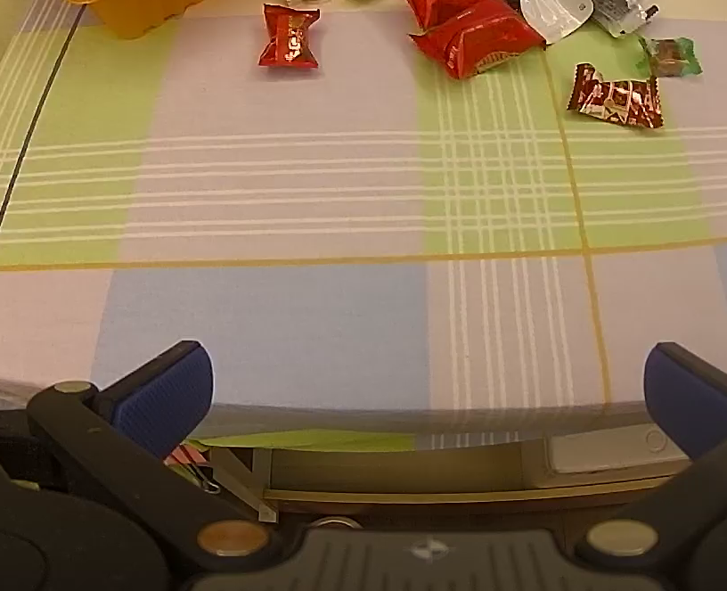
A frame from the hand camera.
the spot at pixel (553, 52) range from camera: 14.4 in
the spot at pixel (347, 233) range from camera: 12.3 in
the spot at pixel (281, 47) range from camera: 13.7 in
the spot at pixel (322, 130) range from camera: 13.3 in
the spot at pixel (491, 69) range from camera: 14.1 in
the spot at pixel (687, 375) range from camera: 4.5 in
